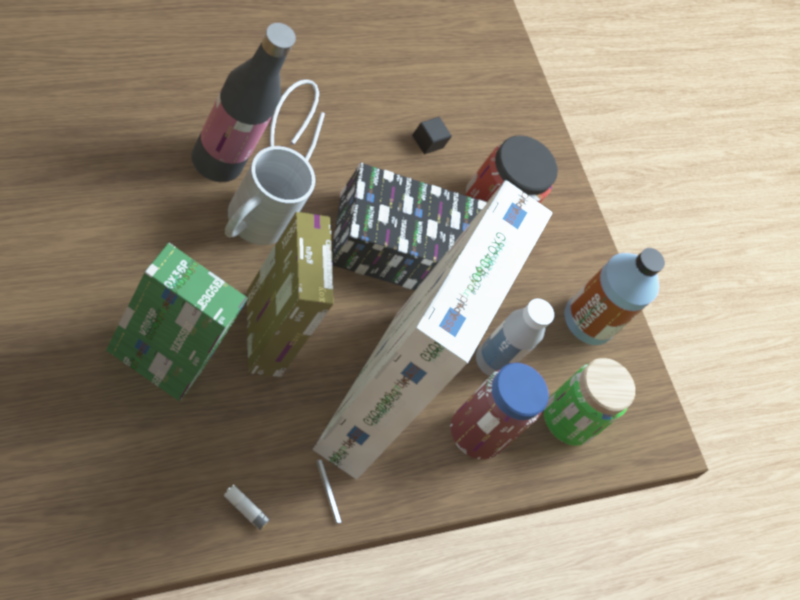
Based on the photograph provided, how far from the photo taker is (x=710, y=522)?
2689 millimetres

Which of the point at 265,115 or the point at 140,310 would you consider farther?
the point at 265,115

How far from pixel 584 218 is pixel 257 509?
601mm

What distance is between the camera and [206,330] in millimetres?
1431

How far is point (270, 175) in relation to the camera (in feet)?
5.496

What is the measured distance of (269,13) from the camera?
1836 mm

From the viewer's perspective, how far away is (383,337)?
1661 millimetres

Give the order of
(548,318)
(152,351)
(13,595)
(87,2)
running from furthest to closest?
(87,2), (548,318), (152,351), (13,595)

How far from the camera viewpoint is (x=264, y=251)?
5.487 feet

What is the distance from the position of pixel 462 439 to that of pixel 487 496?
0.220ft

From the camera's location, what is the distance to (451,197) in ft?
5.648

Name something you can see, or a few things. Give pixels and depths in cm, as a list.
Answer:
- box [397,226]: 167.3 cm

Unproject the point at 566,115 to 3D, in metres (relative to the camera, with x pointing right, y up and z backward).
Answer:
(0.330, 0.366, -3.026)

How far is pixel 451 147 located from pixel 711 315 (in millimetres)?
1220

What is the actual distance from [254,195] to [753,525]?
4.770 ft

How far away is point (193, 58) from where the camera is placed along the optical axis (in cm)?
176.1

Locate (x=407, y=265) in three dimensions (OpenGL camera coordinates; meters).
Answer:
(0.008, 0.038, -1.682)

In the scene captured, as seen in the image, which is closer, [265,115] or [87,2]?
[265,115]
